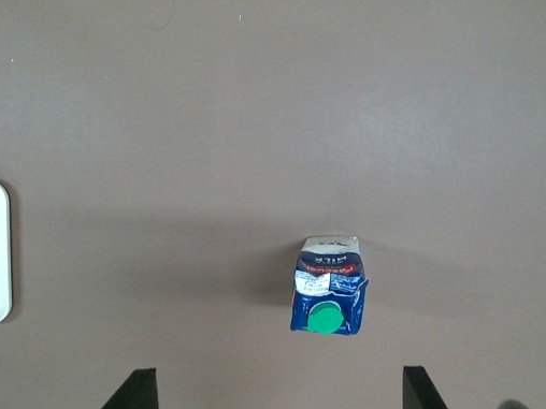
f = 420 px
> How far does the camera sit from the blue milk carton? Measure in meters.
The camera is separated from the blue milk carton by 0.399 meters.
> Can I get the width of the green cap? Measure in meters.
To fit around the green cap, the fingers should spread 0.033 meters.
